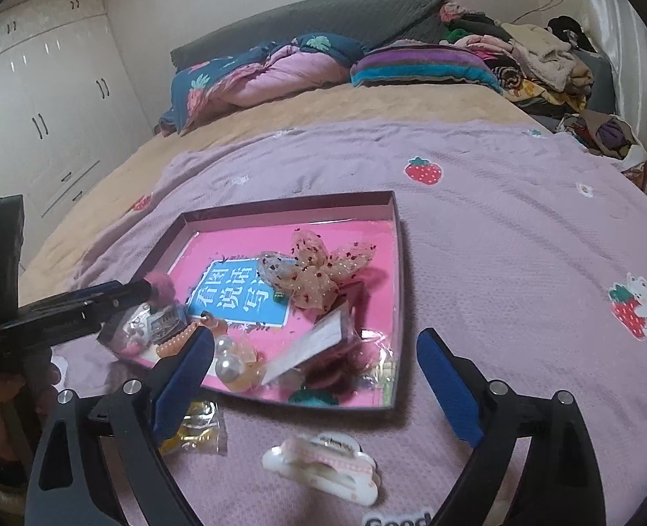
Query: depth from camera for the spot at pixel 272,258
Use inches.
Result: 9.8 inches
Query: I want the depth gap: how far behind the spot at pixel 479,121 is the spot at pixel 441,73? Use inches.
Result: 12.0 inches
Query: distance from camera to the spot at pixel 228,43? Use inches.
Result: 56.5 inches
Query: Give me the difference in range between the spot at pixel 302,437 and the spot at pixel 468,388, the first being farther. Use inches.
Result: 3.0 inches
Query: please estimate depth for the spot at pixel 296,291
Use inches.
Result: 8.6 inches
